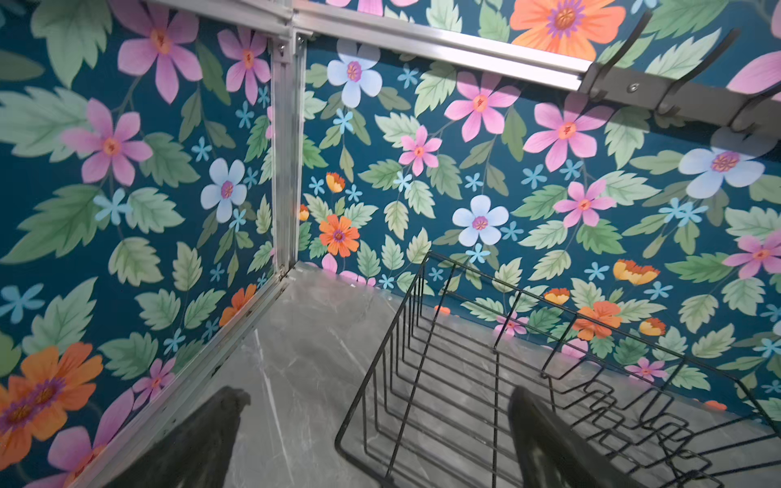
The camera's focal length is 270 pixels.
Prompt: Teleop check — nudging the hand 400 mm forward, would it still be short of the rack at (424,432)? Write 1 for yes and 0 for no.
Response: 0

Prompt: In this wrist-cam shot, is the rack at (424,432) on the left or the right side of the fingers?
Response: Right

